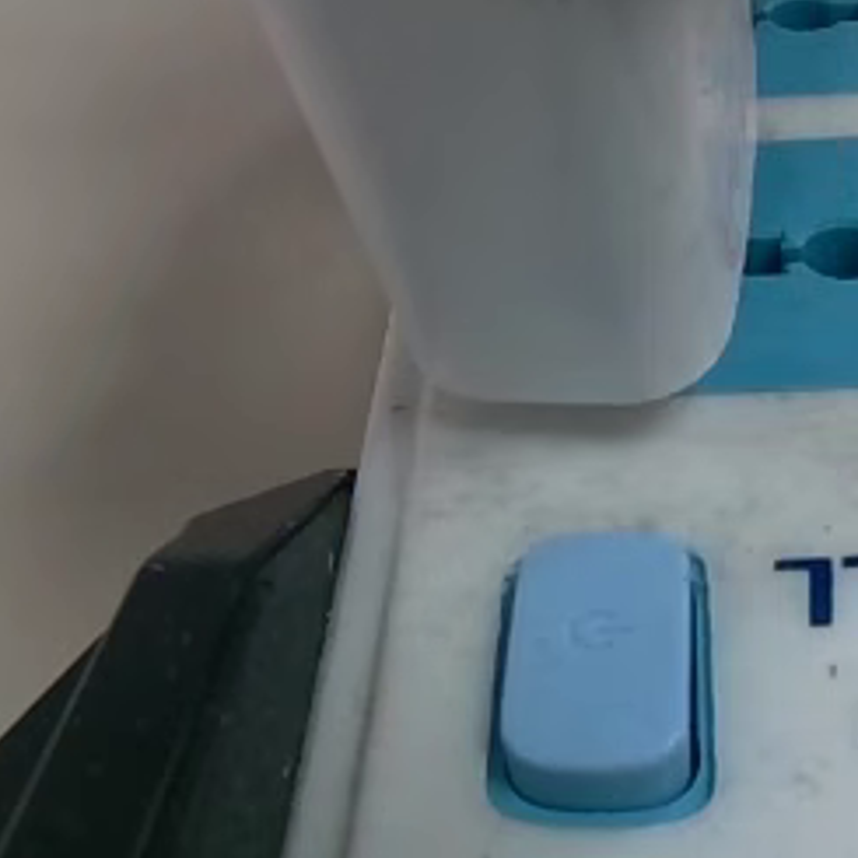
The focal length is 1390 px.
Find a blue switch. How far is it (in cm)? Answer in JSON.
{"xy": [600, 695], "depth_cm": 8.1}
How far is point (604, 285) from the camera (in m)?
0.089
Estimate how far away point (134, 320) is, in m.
0.163
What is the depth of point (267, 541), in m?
0.089
